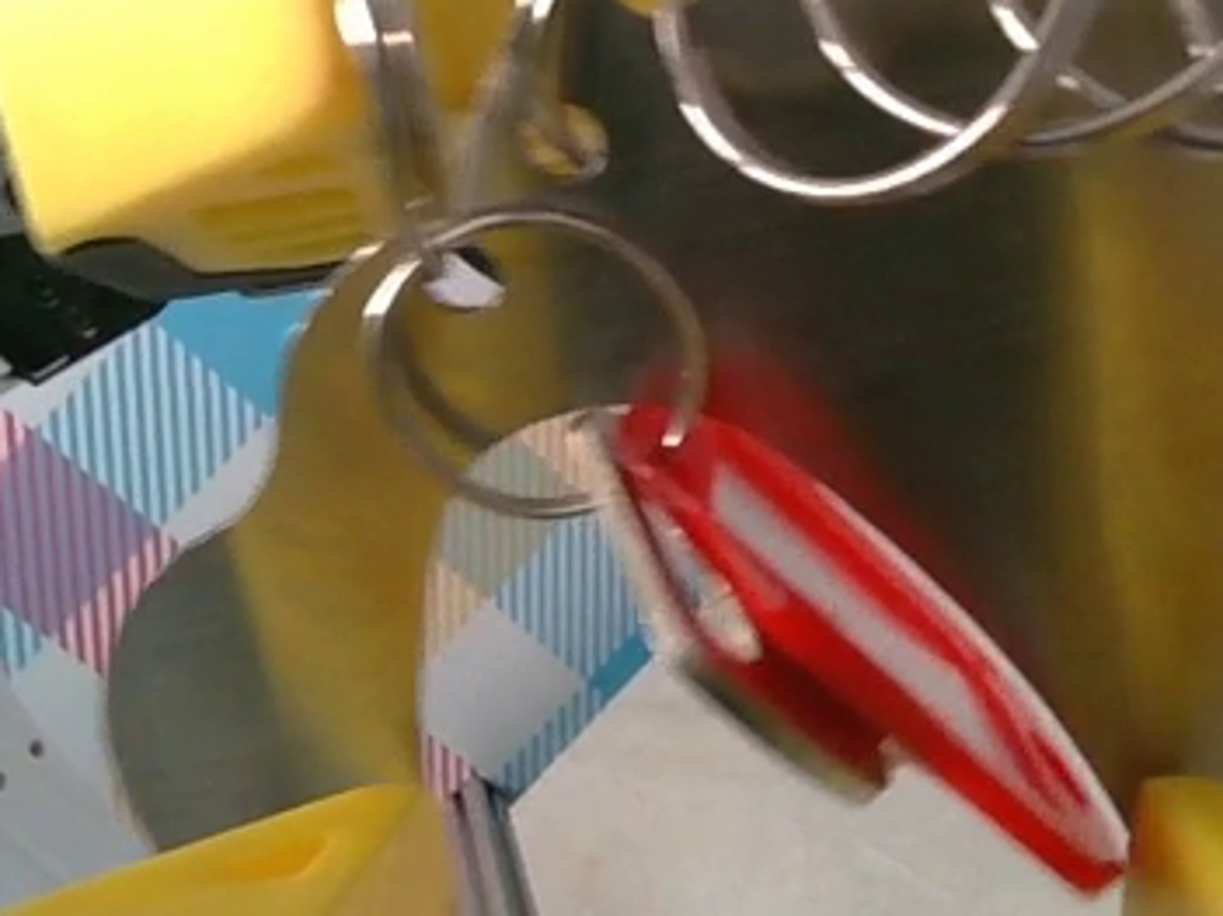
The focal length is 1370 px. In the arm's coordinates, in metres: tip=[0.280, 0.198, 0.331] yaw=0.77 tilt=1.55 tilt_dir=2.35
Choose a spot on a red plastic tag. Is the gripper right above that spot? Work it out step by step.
Red plastic tag: pixel (872, 663)
Where the gripper would land: (782, 851)
Offset right in the image: about 0.018 m
Offset up in the image: about -0.008 m (as if seen from straight overhead; perspective puts the point's pixel above the landing spot)
Image right, in the arm's axes = (cos(yaw), sin(yaw)) = (cos(0.77), sin(0.77)) = (0.718, 0.696)
Image up, in the arm's axes = (-sin(yaw), cos(yaw)) = (-0.696, 0.718)
Move = offset right * image right + offset up * image up = 0.018 * (0.718, 0.696) + (-0.008) * (-0.696, 0.718) = (0.018, 0.007) m
New position = tip + move = (0.280, 0.198) + (0.018, 0.007) = (0.298, 0.205) m
Length of the move = sqrt(0.018^2 + 0.007^2) = 0.019 m
Lined up (within 0.02 m)? 0.019 < 0.02, so yes
